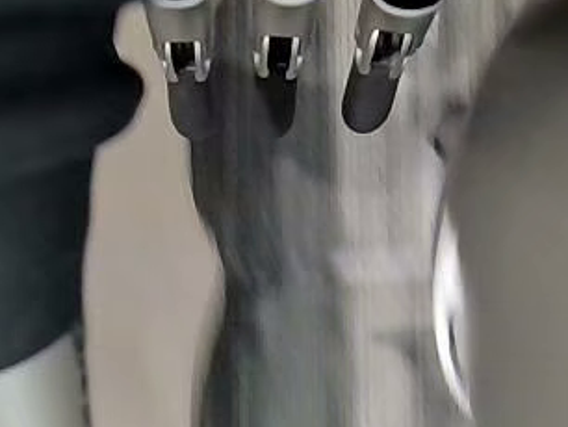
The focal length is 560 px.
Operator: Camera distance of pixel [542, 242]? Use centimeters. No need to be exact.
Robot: 15 cm
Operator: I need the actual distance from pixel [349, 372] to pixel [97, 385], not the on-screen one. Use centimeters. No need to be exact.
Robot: 45 cm
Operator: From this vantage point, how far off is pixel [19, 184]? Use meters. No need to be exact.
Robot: 0.06 m
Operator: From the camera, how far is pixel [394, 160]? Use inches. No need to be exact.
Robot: 26 in
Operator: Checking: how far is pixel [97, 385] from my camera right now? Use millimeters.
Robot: 203 mm
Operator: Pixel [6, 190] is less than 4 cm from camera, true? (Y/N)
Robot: N
